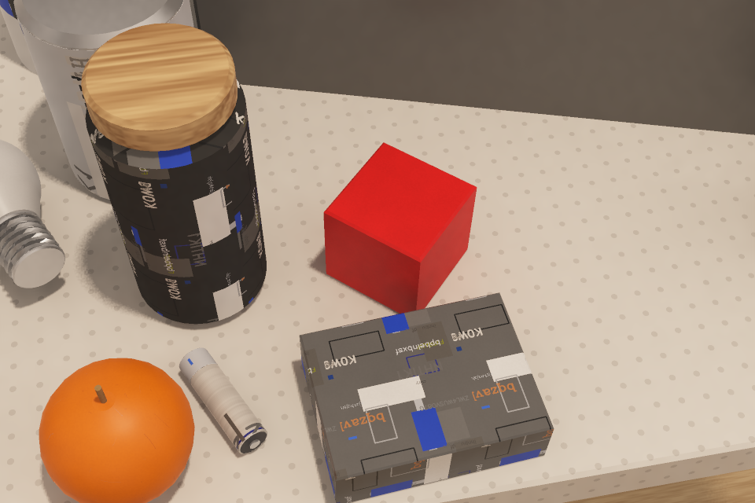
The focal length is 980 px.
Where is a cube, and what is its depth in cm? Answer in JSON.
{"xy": [398, 229], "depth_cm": 42.5}
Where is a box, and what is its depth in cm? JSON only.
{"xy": [422, 397], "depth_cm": 40.3}
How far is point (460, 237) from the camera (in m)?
0.458
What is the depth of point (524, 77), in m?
0.516
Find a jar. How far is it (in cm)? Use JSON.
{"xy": [178, 168], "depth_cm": 36.1}
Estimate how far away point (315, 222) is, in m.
0.490
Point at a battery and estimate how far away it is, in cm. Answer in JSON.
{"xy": [222, 400], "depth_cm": 41.5}
